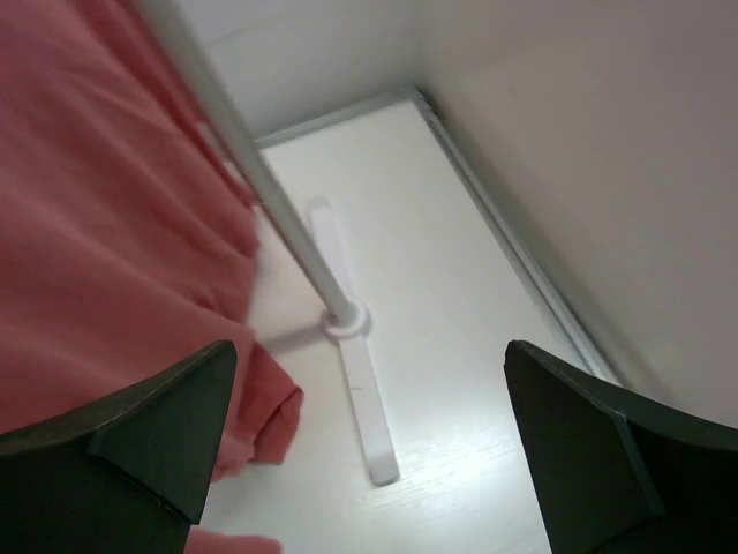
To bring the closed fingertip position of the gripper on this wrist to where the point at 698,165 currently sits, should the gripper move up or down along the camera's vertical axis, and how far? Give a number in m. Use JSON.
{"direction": "up", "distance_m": 0.104}

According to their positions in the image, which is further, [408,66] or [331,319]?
[408,66]

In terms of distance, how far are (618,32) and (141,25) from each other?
32.4 cm

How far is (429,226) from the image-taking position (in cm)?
61.2

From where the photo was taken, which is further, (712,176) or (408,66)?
(408,66)

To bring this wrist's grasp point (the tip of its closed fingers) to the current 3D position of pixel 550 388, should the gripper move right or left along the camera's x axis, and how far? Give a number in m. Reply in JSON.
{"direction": "right", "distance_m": 0.045}

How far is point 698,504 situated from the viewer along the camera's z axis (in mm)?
61

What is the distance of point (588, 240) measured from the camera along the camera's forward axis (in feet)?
1.56

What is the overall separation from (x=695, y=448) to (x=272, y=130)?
77.8 cm

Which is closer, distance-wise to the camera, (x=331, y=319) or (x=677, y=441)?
(x=677, y=441)

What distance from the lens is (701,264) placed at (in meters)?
0.35

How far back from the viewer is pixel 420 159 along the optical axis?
26.41 inches

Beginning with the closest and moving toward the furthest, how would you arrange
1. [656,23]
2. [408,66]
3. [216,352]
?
[216,352]
[656,23]
[408,66]

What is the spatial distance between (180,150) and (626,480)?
0.42m

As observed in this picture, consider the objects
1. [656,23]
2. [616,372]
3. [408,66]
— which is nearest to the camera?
[656,23]

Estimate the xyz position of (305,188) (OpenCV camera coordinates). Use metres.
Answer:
(-0.106, -0.138, 0.665)

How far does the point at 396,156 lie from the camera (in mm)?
678

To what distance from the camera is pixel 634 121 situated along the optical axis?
0.35 meters

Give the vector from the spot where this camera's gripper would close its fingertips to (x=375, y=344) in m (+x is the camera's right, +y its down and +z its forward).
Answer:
(0.000, 0.052, 0.390)

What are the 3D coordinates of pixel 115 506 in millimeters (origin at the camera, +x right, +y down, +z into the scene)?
(-47, 40, 80)

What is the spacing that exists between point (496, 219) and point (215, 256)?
363 millimetres

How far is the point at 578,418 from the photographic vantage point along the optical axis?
9.6cm

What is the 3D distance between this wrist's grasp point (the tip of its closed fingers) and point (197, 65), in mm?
178

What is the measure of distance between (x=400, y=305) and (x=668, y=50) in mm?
359

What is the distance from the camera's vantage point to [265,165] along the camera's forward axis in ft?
0.99

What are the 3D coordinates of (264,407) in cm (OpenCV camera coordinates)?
(-12.2, 13.6, 49.1)

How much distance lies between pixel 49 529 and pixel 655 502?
0.298ft
